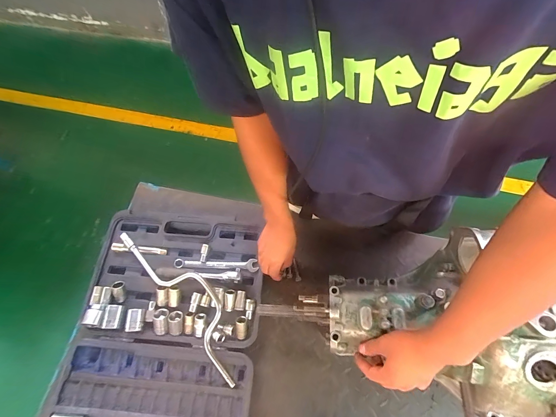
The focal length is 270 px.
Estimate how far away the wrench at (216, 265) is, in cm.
61.8
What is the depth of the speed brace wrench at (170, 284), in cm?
58.2
